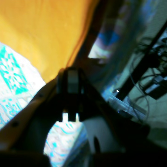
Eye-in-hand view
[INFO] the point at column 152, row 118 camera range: 91cm
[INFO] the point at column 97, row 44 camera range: 11cm
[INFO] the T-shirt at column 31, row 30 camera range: 14cm
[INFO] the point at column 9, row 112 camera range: 32cm
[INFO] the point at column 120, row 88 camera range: 92cm
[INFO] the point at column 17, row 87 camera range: 24cm
